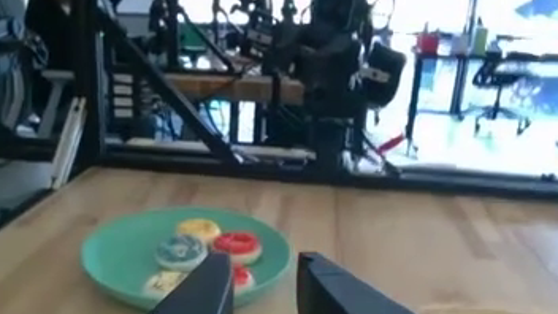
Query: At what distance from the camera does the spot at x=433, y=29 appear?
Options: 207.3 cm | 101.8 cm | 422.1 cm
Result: 422.1 cm
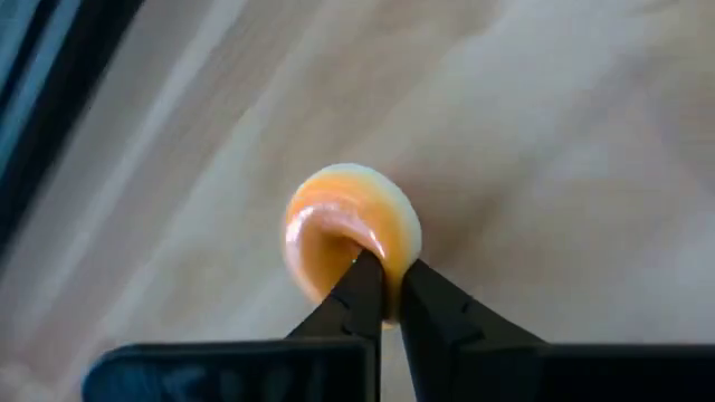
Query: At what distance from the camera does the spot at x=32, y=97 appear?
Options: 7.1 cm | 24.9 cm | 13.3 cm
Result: 13.3 cm
